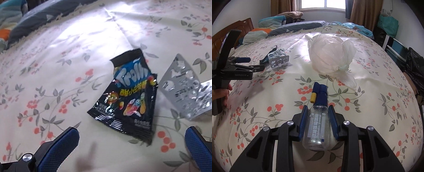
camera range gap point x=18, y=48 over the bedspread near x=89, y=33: 0.168 meters
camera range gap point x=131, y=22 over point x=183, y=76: 0.174 meters
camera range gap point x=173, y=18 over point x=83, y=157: 0.140 meters
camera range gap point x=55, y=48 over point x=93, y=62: 0.098 meters
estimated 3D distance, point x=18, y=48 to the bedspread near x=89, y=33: 0.375 meters
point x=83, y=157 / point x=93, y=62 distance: 0.152 meters
